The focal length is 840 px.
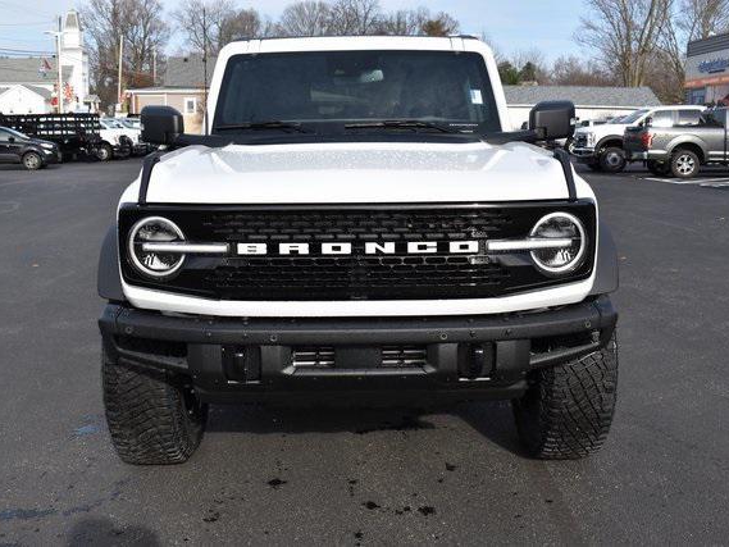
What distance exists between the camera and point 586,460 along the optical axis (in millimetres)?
3814

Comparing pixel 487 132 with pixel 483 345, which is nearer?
pixel 483 345

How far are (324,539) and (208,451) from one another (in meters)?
1.03

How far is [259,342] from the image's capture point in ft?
9.77

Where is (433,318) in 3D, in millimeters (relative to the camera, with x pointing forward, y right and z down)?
(3070, 254, 164)

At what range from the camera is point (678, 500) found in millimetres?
3417

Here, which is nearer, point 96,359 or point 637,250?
point 96,359

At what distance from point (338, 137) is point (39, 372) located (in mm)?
2560

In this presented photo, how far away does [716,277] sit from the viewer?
8310mm

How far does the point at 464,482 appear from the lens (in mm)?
3601

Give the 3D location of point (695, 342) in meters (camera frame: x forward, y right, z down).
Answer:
(5.87, 2.32, 0.49)

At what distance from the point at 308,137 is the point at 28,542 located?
2.17m

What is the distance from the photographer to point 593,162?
2528 centimetres

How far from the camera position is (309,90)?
181 inches

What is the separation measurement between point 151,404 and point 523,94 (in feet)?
225

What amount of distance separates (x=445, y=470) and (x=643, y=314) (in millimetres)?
3560

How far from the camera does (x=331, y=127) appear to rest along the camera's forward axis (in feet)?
14.2

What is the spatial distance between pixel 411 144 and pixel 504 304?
116cm

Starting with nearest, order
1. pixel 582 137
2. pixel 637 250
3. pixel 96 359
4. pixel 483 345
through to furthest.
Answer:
pixel 483 345 → pixel 96 359 → pixel 637 250 → pixel 582 137

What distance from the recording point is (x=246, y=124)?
14.4 ft

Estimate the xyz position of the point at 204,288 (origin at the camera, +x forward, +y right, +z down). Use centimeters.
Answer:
(308, -59, 6)

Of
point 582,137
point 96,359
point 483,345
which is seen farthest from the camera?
point 582,137

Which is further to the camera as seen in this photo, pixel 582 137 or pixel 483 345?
pixel 582 137
